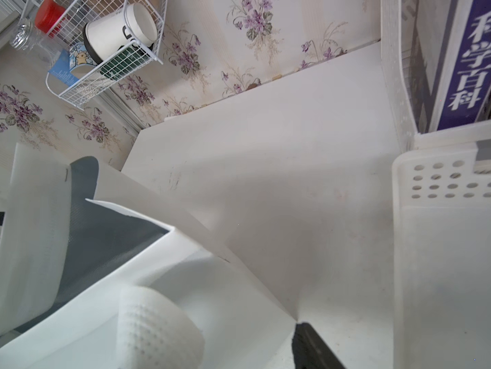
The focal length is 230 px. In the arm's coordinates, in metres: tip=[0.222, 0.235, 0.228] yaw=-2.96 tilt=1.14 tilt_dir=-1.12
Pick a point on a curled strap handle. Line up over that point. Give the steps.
Curled strap handle: at (160, 330)
Spot straight below the gripper: (228, 334)
Offset right in the image ≈ -0.007 m
Offset up in the image ≈ -0.002 m
Image right, in the arm's axes = (cos(yaw), sin(yaw)) = (cos(-2.96), sin(-2.96)) = (-0.984, -0.181)
Image up, in the arm's axes = (-sin(yaw), cos(yaw)) = (0.181, -0.984)
Move = offset right × image right + offset up × image up = -0.007 × (-0.984, -0.181) + (-0.002) × (0.181, -0.984) = (0.007, 0.003) m
Goal = tip + move = (0.222, 0.235) + (0.007, 0.003) = (0.229, 0.238) m
Length of the move = √(0.007² + 0.003²) = 0.008 m
Lined up to begin with (within 0.02 m)? 0.008 < 0.02, so yes
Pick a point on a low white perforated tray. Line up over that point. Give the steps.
Low white perforated tray: at (464, 184)
Spot straight below the gripper: (228, 334)
Offset right in the image ≈ 0.174 m
Offset up in the image ≈ 0.143 m
Image right, in the arm's axes = (cos(yaw), sin(yaw)) = (cos(-2.96), sin(-2.96)) = (-0.984, -0.181)
Image up, in the arm's axes = (-sin(yaw), cos(yaw)) = (0.181, -0.984)
Move = offset right × image right + offset up × image up = 0.174 × (-0.984, -0.181) + 0.143 × (0.181, -0.984) = (-0.145, -0.172) m
Goal = tip + move = (0.222, 0.235) + (-0.145, -0.172) = (0.077, 0.063) m
Length of the move = √((-0.145)² + (-0.172)²) = 0.225 m
Lined up to begin with (within 0.02 m)? 0.225 ≥ 0.02, so no
